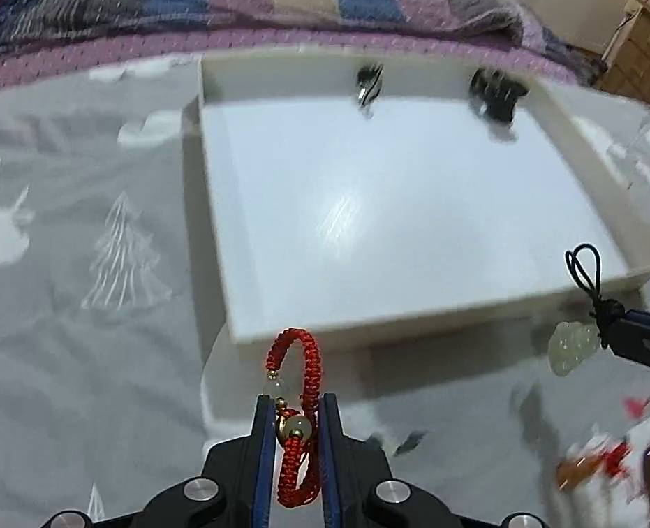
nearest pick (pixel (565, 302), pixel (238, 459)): pixel (238, 459)
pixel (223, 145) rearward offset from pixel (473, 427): 0.083 m
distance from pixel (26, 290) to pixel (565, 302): 0.340 m
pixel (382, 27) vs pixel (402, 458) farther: pixel (382, 27)
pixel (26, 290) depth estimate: 0.211 m
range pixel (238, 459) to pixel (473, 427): 0.167 m
